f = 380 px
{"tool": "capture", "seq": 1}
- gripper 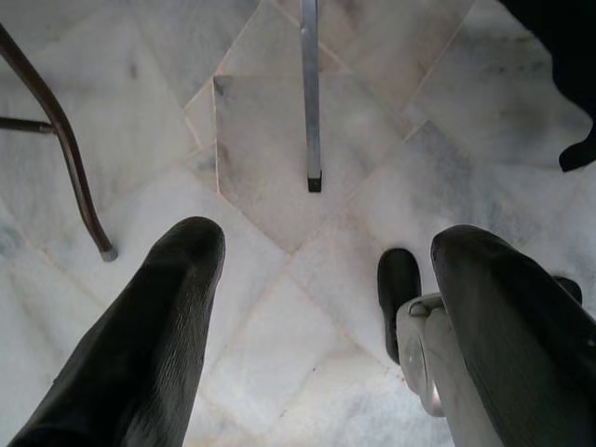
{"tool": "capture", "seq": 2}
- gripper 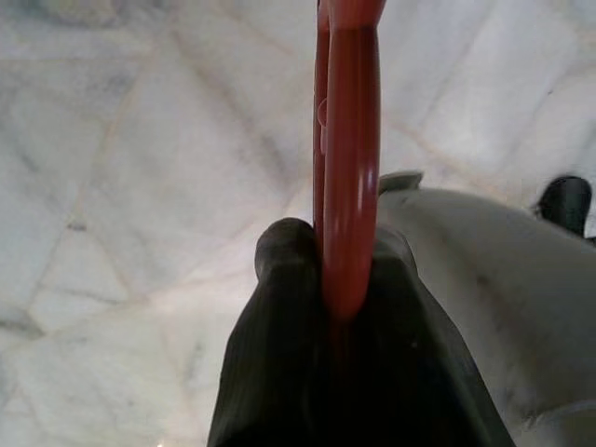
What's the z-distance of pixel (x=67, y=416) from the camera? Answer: About 79.1 cm
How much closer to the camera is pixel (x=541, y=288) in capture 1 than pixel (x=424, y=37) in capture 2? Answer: 48.6 cm
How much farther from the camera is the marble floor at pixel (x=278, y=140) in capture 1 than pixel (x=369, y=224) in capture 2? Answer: 59.7 cm
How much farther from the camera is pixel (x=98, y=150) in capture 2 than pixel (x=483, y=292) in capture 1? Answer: 54.5 cm
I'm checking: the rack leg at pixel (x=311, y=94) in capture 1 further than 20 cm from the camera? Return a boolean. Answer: True
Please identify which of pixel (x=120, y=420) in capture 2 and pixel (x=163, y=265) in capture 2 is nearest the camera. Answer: Pixel (x=163, y=265) in capture 2
